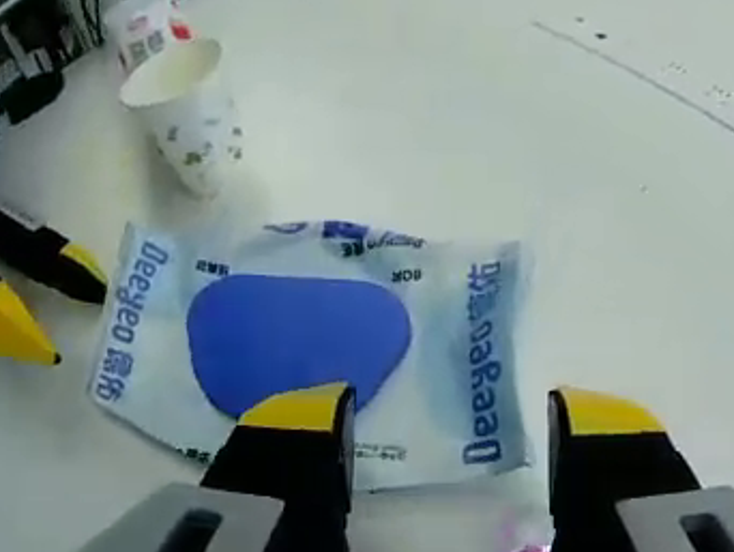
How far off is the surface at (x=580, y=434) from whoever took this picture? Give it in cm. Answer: I'd estimate 8.5 cm.
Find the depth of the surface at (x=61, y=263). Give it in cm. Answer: I'd estimate 22.3 cm.
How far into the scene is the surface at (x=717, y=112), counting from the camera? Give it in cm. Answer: Looks like 23.5 cm.
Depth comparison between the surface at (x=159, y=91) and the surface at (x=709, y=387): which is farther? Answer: The surface at (x=159, y=91), I'd say.
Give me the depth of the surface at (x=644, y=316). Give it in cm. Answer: Roughly 18.1 cm.
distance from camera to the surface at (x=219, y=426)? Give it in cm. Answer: Estimated at 18.9 cm.
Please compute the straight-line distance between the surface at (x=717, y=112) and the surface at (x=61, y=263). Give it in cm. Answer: 44.2 cm or so.
